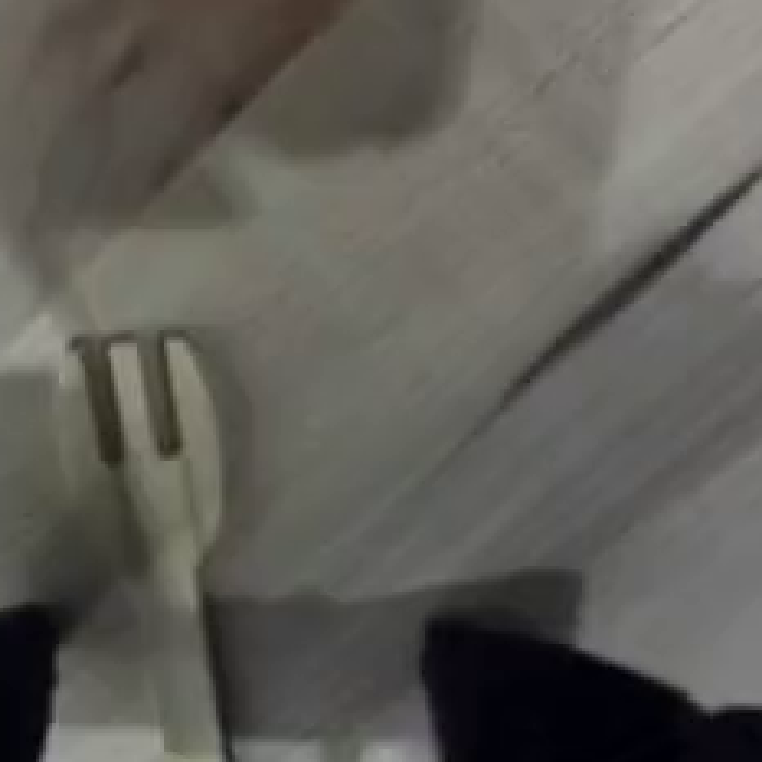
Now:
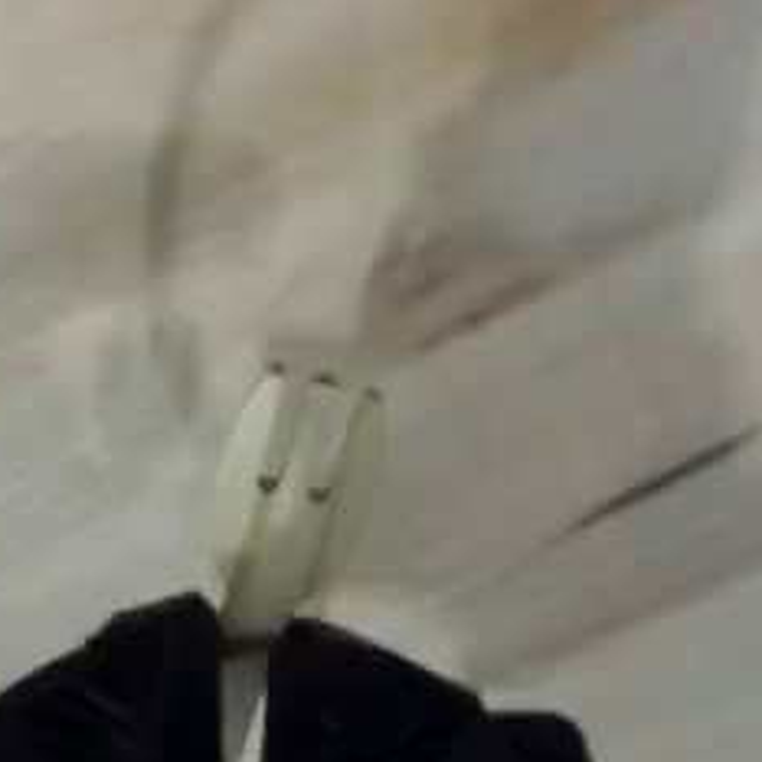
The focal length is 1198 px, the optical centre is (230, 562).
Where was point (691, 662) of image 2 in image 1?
[749, 549]
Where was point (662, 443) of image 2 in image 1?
[619, 214]
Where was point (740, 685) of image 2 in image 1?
out of view
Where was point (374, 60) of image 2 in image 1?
out of view
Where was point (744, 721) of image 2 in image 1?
out of view
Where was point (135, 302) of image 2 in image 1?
out of view
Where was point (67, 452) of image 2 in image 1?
out of view
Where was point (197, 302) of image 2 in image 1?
out of view
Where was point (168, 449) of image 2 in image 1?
out of view
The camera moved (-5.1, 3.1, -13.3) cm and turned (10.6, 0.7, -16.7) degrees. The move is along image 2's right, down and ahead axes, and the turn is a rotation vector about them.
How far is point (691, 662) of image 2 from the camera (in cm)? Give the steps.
Same point in image 1: (749, 549)
Lens distortion: small
Without the rotation = (749, 549) rotated by (-10.6, -0.7, 16.7) degrees = (694, 921)
Shift in y = 921 - 662 = 259 px
Pixels from centre = 921 - 562 = 359 px
Depth = (focal length × move down - pixels from centre × move ahead) / shift = (1198 × 3.1 - 359 × (-13.3)) / 259 = (3713.8 - (-4774.7)) / 259 = 8488.5 / 259 = 32.8 cm
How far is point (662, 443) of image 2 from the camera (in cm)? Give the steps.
Same point in image 1: (619, 214)
Lens distortion: small
Without the rotation = (619, 214) rotated by (-10.6, -0.7, 16.7) degrees = (642, 561)
Shift in y = 561 - 443 = 118 px
Pixels from centre = 561 - 562 = -1 px
Depth = (focal length × move down - pixels from centre × move ahead) / shift = (1198 × 3.1 - (-1) × (-13.3)) / 118 = (3713.8 - 13.3) / 118 = 3700.5 / 118 = 31.4 cm
